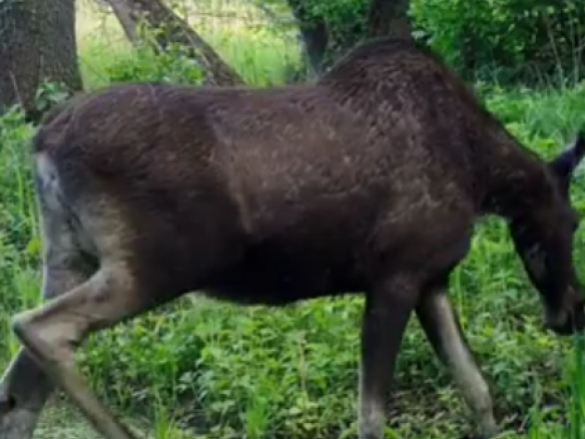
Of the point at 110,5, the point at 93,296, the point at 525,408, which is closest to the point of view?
the point at 93,296

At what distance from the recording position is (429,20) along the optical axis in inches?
593

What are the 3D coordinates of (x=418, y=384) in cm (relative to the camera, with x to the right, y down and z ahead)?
(57, 75, 680)

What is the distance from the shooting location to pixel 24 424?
5.44 metres

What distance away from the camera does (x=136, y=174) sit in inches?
201

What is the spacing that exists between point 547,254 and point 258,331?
5.61 feet

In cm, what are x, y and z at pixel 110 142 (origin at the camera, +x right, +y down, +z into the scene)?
(-63, -27, 514)

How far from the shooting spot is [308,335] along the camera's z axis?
716 cm

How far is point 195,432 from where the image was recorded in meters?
6.68

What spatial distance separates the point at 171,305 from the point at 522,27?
24.5 feet

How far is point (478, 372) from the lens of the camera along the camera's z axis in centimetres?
586

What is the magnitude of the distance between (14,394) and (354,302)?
2426 millimetres

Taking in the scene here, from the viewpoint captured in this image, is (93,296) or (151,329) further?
(151,329)

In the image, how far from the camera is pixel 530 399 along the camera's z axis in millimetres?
6309

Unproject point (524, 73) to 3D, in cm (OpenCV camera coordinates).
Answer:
(223, -141, 1440)

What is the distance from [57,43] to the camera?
1050 centimetres

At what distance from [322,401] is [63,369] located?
5.88ft

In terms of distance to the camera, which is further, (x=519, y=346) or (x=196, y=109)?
(x=519, y=346)

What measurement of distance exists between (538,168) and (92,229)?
6.18ft

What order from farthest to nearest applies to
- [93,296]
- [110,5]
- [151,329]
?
[110,5] → [151,329] → [93,296]

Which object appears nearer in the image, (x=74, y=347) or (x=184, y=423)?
(x=74, y=347)

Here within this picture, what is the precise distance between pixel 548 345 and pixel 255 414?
1.36 m

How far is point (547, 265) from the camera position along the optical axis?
614cm
